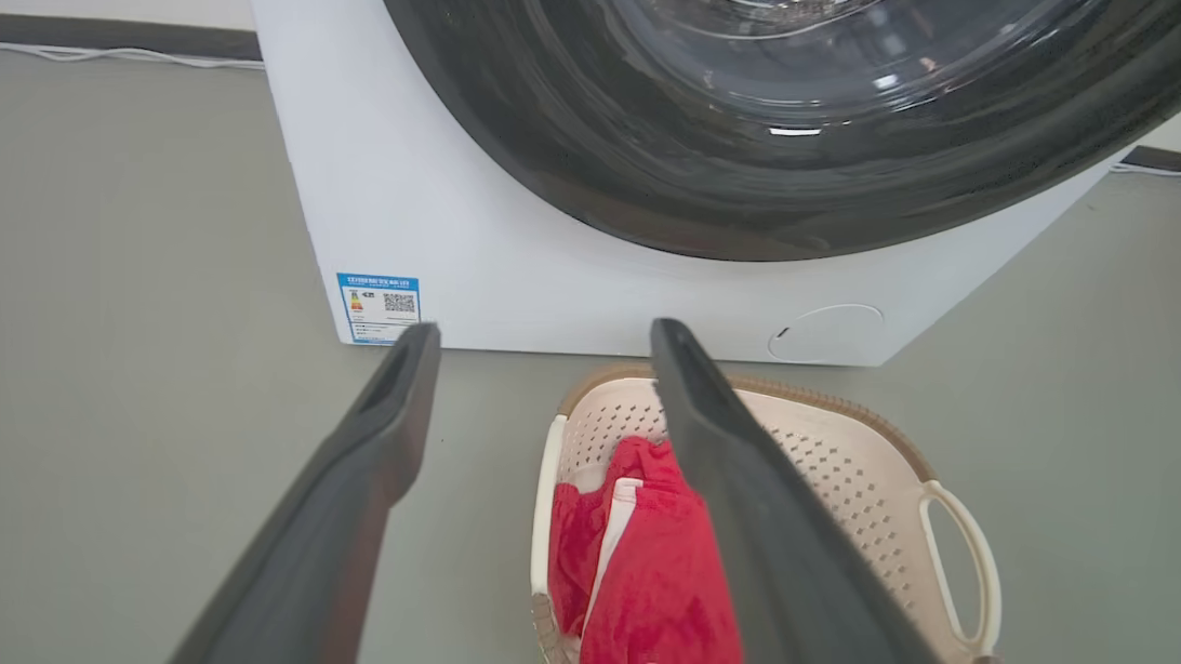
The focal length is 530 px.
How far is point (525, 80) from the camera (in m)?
0.304
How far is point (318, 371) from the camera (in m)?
0.571
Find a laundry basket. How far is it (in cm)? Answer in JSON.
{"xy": [854, 456], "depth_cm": 43.9}
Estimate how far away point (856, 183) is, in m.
0.356
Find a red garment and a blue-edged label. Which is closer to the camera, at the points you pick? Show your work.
Red garment: pixel (663, 622), depth ≈ 37.7 cm
Blue-edged label: pixel (379, 297), depth ≈ 51.3 cm
Comparison: 37.7 < 51.3
Closer: red garment
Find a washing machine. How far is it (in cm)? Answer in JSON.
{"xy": [730, 108], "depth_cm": 34.1}
